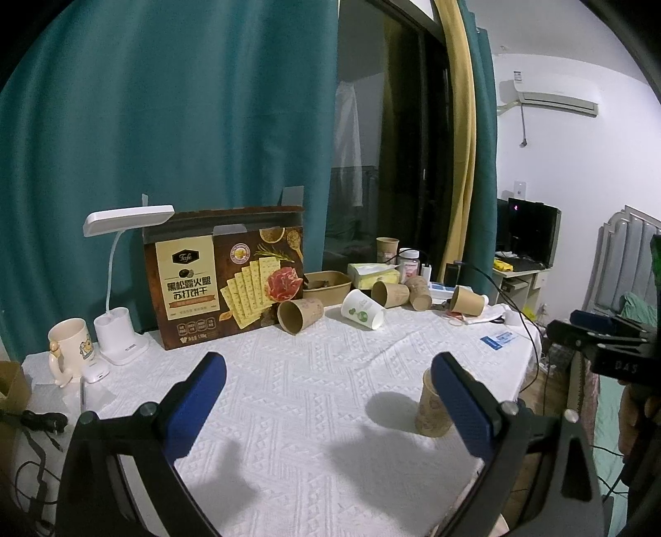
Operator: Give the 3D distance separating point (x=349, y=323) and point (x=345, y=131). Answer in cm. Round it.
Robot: Just about 136 centimetres.
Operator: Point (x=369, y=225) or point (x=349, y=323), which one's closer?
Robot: That's point (x=349, y=323).
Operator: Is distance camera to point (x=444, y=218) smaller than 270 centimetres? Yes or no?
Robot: yes
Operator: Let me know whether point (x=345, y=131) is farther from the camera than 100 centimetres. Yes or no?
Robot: yes
